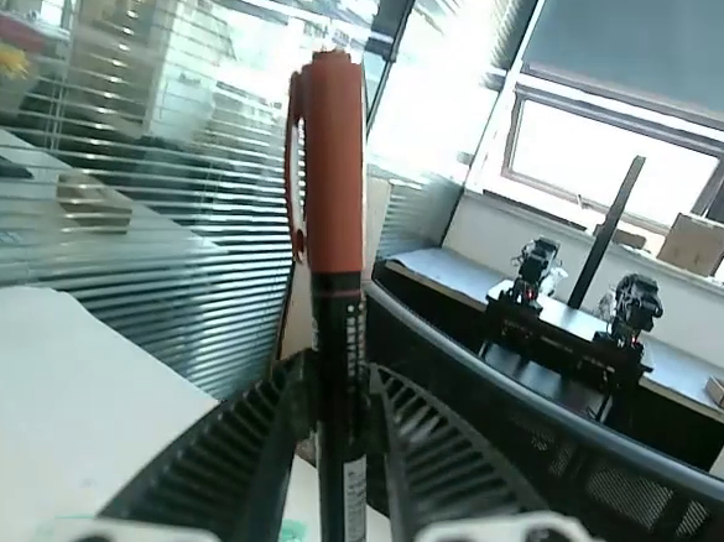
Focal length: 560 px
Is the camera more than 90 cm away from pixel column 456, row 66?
yes
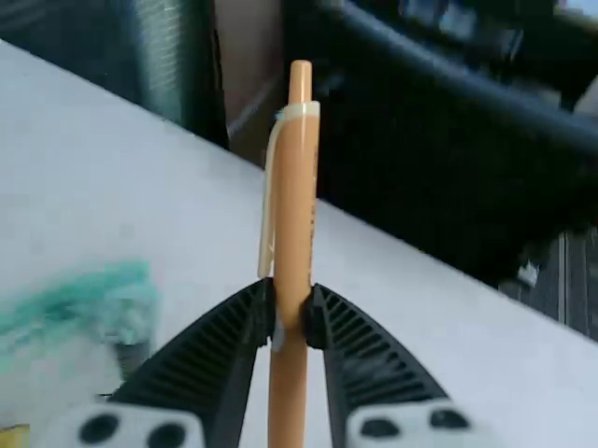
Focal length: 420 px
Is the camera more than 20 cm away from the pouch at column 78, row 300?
yes
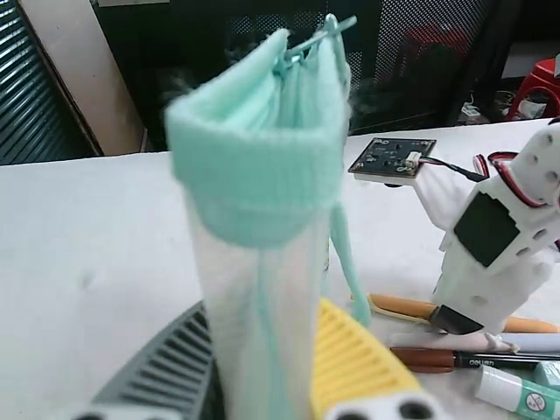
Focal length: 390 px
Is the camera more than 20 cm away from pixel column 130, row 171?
yes
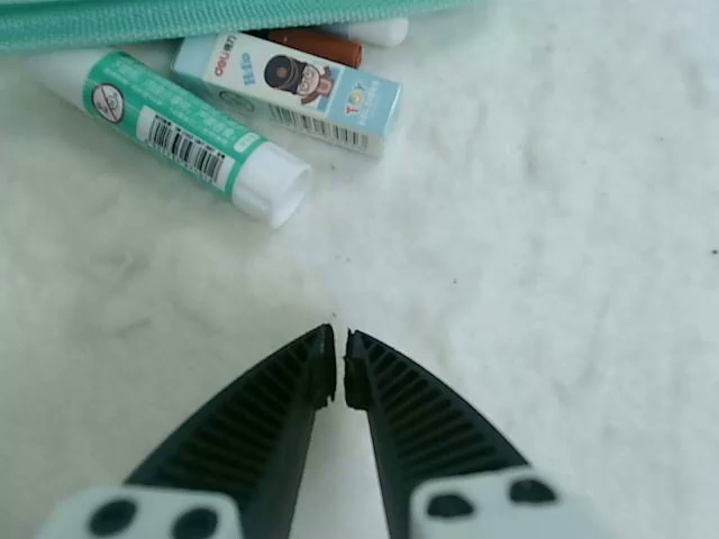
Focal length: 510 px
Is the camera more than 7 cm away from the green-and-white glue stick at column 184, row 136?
yes
